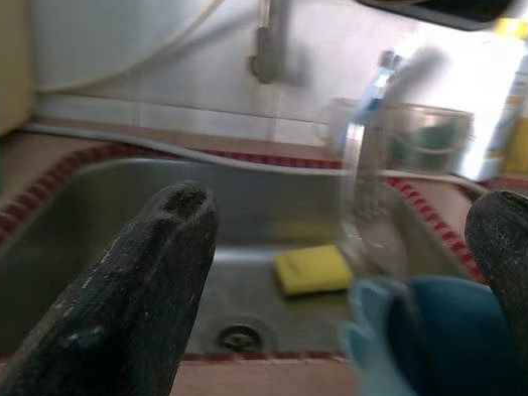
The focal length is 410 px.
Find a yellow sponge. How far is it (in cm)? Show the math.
Pixel: (311, 270)
Opposite edges: (278, 276), (347, 265)
Size in pixels = sqrt((347 - 278)^2 + (276 - 265)^2) = 70 px
True size ≈ 9.6 cm
Distance from the camera = focal length * true size / size in pixels = 410 * 9.6 / 70 = 56.2 cm
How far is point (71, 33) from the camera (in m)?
0.503
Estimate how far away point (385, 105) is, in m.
0.555
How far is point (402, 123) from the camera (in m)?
0.526
